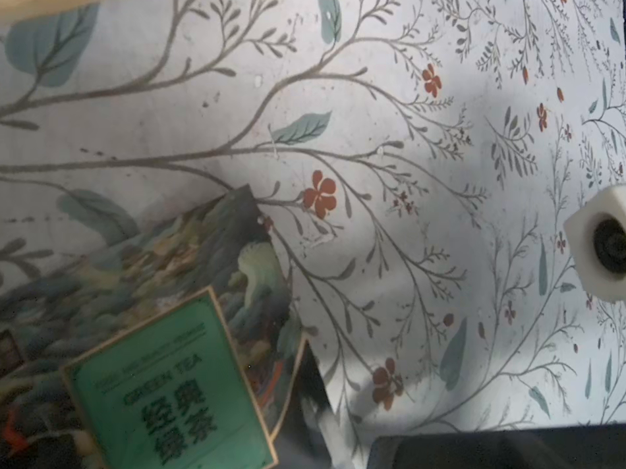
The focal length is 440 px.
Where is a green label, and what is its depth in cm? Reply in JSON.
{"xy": [164, 400], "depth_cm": 10.9}
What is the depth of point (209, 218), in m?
0.122
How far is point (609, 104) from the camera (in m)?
0.383
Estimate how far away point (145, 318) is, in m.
0.109
